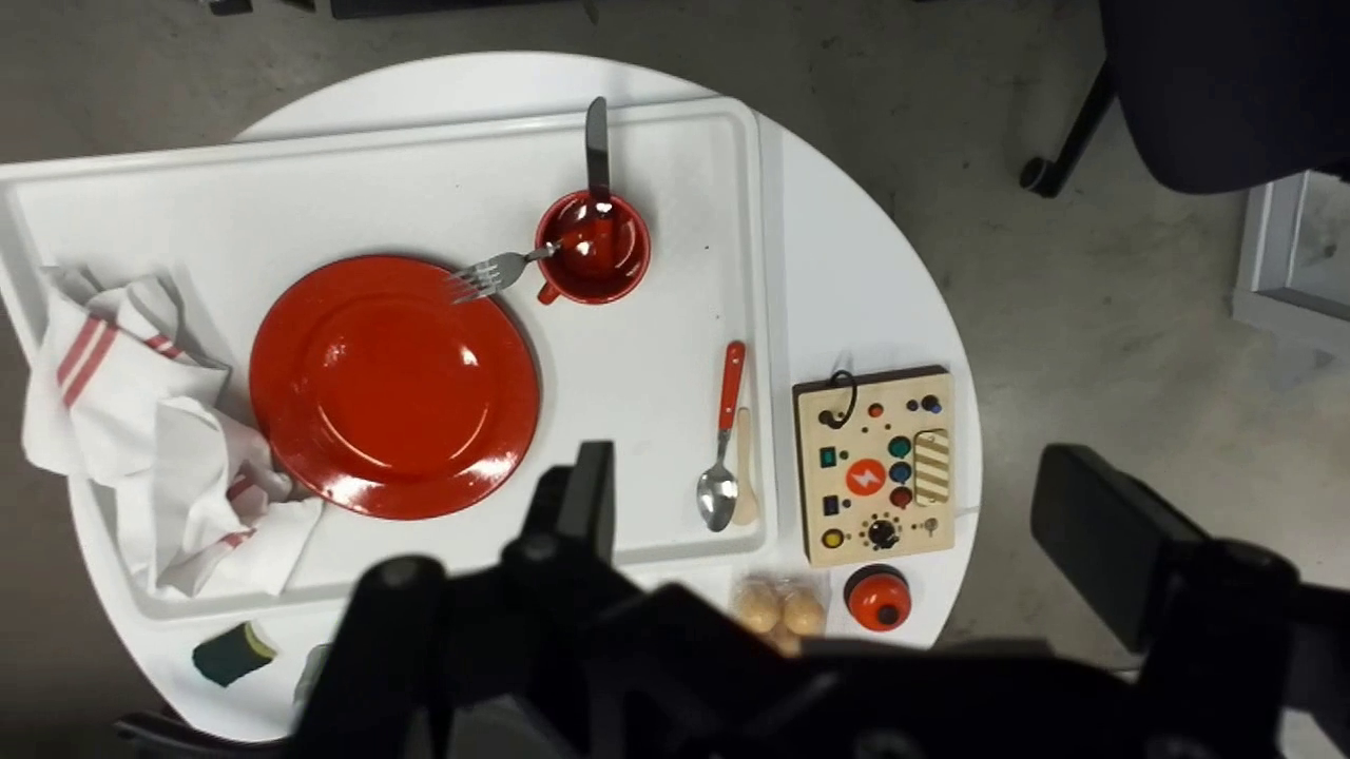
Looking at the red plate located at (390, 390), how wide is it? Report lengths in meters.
0.258 m.
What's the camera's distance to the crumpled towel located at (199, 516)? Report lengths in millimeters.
664 mm.
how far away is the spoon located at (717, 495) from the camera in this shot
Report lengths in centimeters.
75.8 cm.
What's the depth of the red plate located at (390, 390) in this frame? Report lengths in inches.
28.2 in.
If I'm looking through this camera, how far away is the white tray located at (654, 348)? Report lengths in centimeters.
72.2 cm.
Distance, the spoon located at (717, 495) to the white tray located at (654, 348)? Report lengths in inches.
6.3 in.
